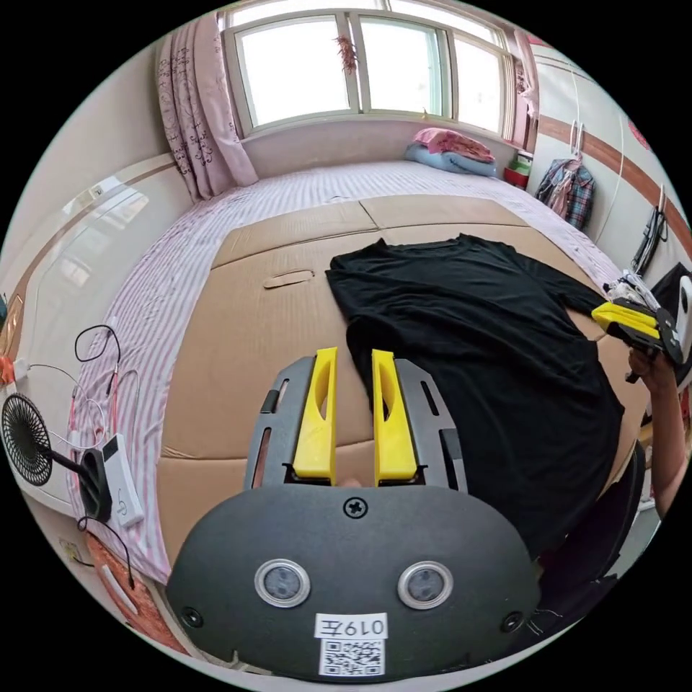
what's the real distance the surface at [446, 189] to the surface at [311, 217]
(in inches) -> 35.9in
Which is nearer to the camera, would you say: the surface at [311, 217] or the surface at [454, 305]? -> The surface at [454, 305]
For this image, determine the depth of the surface at [305, 329]. (in inches) -> 15.9in
Where along the depth axis is the surface at [243, 195], counting from the camera? (in inches) -> 46.6in
distance camera the surface at [446, 189]
(in inches) -> 36.6in
What's the z-distance of the surface at [219, 322] from the camera? (in inches) -> 17.4in
Distance of the surface at [435, 311] from camera < 23in? Reply YES or NO. -> YES
